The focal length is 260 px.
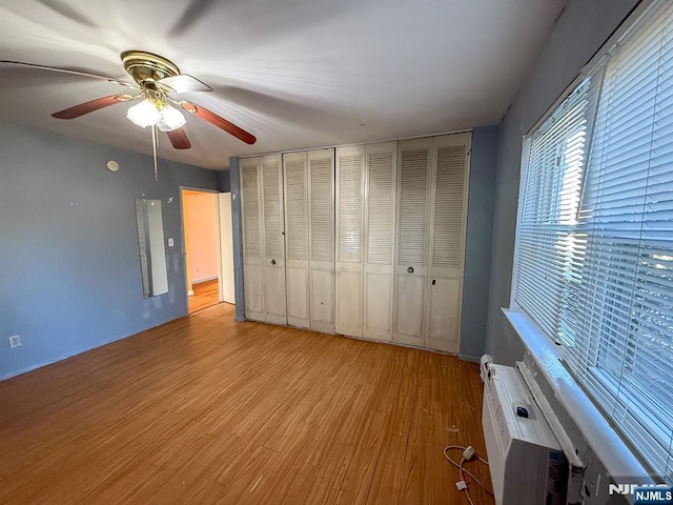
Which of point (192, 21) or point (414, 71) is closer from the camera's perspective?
point (192, 21)

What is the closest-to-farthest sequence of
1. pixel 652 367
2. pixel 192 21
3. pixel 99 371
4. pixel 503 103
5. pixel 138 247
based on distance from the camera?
1. pixel 652 367
2. pixel 192 21
3. pixel 503 103
4. pixel 99 371
5. pixel 138 247

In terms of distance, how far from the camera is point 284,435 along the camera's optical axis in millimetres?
1833

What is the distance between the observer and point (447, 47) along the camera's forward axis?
4.55 ft

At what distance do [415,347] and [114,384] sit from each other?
10.1 ft

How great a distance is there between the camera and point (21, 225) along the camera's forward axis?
254 cm

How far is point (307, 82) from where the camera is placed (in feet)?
5.67

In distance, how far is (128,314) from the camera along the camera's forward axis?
136 inches

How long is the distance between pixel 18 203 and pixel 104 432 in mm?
2356

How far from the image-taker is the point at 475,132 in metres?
2.60

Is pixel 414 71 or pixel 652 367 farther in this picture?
pixel 414 71

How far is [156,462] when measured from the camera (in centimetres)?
161

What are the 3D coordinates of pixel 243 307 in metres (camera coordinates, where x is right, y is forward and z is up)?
(-1.44, 4.04, -0.86)

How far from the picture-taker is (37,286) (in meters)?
2.65

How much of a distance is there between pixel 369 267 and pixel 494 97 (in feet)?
6.59

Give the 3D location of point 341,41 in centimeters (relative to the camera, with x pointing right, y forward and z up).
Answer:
(2, 133, 108)

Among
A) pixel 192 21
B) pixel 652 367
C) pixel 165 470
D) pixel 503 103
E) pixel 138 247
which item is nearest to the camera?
pixel 652 367

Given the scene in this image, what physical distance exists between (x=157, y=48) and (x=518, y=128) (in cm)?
230

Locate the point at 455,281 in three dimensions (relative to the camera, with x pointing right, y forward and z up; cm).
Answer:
(130, 285, -32)

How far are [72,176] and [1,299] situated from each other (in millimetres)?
1367

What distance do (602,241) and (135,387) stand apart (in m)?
3.33

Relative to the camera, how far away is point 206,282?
21.2ft

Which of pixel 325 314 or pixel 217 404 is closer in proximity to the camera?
pixel 217 404
